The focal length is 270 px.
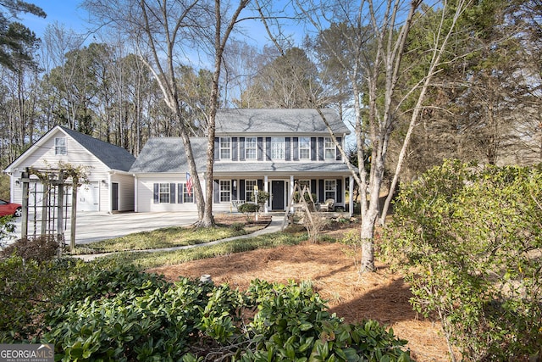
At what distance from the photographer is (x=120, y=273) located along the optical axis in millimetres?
2566

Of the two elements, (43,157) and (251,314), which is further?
(43,157)

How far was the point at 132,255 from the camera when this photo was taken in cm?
694

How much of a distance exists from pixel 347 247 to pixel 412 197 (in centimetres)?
401

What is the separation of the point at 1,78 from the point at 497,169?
39269 millimetres

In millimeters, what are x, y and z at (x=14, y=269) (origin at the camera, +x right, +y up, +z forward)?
(-2354, -809, 2500)

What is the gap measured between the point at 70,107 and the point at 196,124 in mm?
13304

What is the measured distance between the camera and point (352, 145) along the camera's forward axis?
67.7 feet

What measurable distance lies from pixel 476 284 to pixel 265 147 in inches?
625

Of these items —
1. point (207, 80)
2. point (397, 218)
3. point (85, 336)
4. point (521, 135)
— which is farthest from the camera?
point (207, 80)

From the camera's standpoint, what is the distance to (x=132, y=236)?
9742 millimetres

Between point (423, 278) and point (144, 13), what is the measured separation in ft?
41.8

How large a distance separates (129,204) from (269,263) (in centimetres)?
1852

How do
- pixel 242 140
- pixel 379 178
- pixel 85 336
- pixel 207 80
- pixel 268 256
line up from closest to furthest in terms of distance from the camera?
pixel 85 336 < pixel 379 178 < pixel 268 256 < pixel 242 140 < pixel 207 80

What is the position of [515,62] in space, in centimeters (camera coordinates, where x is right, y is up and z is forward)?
(891, 432, 992)

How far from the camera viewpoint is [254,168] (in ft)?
54.4

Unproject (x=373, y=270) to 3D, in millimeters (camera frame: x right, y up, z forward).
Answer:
(1864, -1611, 4930)

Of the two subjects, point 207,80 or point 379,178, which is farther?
point 207,80

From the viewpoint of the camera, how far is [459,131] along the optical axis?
11.9 m

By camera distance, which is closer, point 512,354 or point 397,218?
point 512,354

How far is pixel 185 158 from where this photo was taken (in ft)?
67.5

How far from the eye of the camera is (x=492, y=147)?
1055 centimetres

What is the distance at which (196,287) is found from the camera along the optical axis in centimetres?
221
